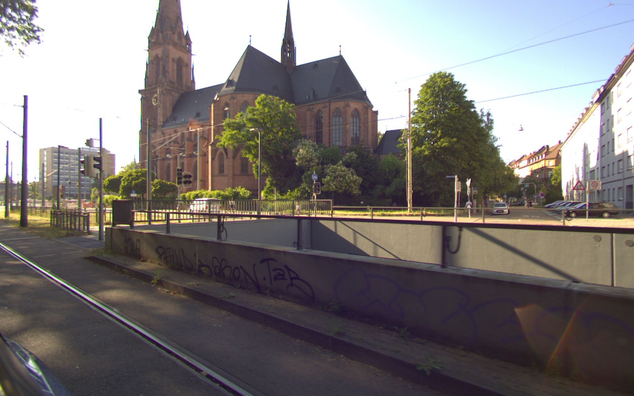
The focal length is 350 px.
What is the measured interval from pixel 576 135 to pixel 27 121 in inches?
3543

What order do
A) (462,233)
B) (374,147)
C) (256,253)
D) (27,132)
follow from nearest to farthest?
(256,253) → (27,132) → (462,233) → (374,147)

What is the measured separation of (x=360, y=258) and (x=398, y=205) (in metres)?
32.5

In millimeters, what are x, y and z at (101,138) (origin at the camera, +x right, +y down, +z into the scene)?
(-8166, -2190, 13141)

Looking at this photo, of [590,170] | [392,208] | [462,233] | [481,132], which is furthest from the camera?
[590,170]

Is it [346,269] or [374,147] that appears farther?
[374,147]

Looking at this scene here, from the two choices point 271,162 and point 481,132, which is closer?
point 481,132

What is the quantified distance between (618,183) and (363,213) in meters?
29.8

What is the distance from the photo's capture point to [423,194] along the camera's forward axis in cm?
4087

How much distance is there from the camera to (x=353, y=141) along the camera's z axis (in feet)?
227

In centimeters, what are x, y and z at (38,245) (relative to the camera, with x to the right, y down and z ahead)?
(-1225, 204, 1524)

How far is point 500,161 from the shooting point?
50.8 metres

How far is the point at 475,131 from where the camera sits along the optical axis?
40375 millimetres

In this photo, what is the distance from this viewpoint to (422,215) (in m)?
46.6

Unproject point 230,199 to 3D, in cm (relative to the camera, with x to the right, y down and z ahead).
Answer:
(-1272, 22, 5146)

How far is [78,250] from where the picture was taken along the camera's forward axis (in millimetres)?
13647

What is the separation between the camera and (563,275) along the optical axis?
29.7 feet

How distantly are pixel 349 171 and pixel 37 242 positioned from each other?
115 feet

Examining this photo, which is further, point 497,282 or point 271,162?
point 271,162

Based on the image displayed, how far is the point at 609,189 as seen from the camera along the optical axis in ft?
149

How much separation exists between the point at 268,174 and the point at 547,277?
147 ft

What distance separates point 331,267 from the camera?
14.2 m

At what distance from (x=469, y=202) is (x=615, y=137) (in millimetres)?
21031
